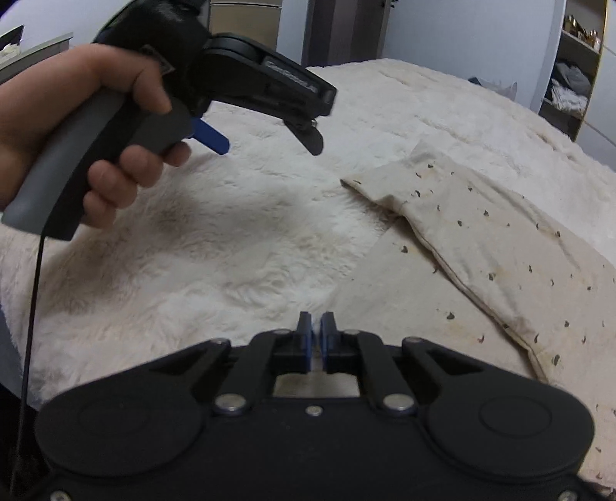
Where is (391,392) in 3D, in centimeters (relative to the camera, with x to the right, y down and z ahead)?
(1.8, 3.2, 6.0)

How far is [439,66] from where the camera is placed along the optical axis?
174.2 cm

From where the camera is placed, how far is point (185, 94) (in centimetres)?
13.3

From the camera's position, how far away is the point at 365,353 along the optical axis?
0.270ft

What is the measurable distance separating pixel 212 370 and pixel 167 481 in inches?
1.66

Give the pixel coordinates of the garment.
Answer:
(481,246)

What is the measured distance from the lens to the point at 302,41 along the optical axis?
5.508 feet

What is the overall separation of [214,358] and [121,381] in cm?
2.9

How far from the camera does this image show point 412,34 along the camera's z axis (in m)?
1.699

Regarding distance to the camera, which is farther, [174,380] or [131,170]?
[131,170]

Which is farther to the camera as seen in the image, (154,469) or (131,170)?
(131,170)

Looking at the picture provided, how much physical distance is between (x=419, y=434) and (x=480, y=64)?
7.952 ft

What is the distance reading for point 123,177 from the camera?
0.125 metres

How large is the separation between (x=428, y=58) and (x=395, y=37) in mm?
336

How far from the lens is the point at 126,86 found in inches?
4.04

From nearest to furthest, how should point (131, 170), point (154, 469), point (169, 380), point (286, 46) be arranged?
point (154, 469), point (169, 380), point (131, 170), point (286, 46)

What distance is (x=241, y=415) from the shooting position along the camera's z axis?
0.171 ft

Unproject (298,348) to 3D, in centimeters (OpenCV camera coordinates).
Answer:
(-0.6, 3.1, 9.3)
